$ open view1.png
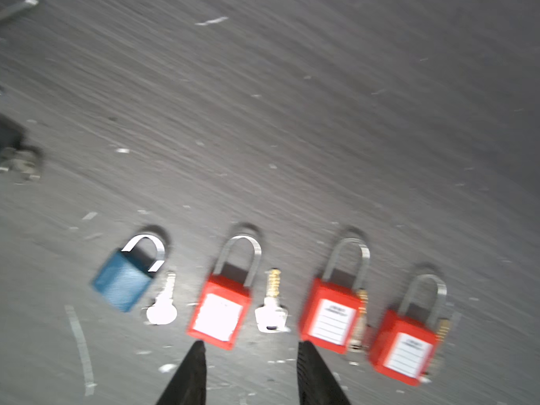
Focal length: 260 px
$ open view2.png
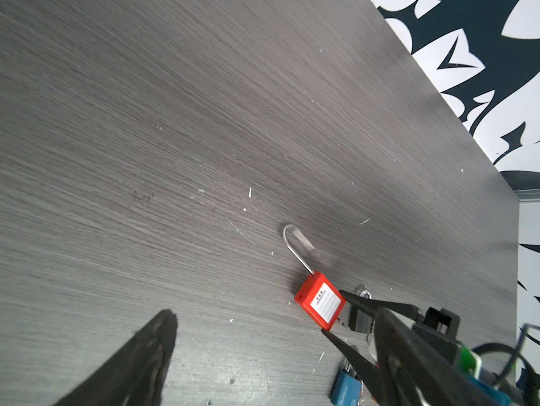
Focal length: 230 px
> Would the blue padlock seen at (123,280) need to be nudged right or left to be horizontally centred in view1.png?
right
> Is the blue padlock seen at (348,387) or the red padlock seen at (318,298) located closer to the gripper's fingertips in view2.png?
the red padlock
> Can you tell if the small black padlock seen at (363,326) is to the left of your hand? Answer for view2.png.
no
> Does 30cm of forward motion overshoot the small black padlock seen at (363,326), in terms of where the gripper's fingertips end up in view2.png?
yes
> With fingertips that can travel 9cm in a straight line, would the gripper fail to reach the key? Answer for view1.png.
yes
